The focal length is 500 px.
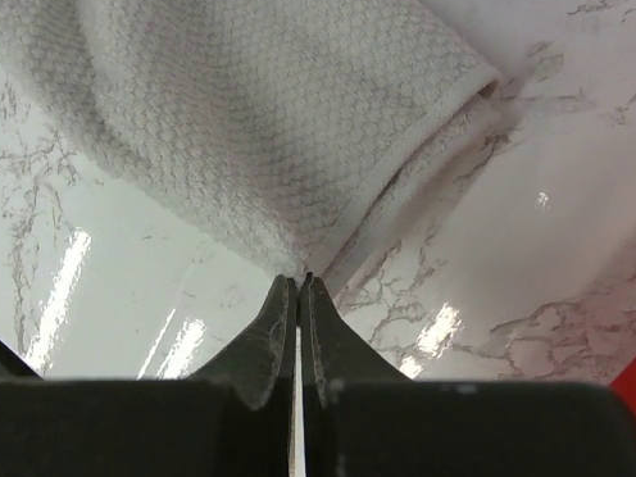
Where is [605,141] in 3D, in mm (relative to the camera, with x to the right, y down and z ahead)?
(98, -33, 170)

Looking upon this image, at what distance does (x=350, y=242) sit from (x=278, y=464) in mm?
108

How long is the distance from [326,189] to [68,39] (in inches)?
4.25

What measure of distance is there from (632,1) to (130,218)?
0.731 ft

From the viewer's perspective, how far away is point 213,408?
0.034 m

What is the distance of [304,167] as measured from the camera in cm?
17.0

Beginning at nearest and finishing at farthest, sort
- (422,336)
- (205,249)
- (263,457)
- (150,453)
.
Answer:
(150,453)
(263,457)
(422,336)
(205,249)

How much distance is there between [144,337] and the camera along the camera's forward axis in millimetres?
261

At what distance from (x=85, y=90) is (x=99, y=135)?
0.056 ft

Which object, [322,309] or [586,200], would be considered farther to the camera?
[586,200]

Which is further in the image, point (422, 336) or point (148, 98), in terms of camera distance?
point (422, 336)

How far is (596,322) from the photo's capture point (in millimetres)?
185

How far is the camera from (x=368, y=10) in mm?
174

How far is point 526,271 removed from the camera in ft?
0.620

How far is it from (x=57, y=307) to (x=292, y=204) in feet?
0.611

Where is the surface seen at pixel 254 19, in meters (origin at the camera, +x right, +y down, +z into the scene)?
(-0.024, -0.083, 0.186)

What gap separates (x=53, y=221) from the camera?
264 mm

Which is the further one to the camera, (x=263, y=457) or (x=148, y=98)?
(x=148, y=98)

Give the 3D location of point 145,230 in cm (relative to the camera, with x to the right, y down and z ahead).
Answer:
(-8.5, -0.4, 24.4)

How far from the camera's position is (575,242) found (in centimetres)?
18.1

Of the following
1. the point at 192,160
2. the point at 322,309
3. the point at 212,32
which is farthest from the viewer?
the point at 212,32

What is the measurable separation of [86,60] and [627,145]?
190mm

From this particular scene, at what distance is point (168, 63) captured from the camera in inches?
6.70
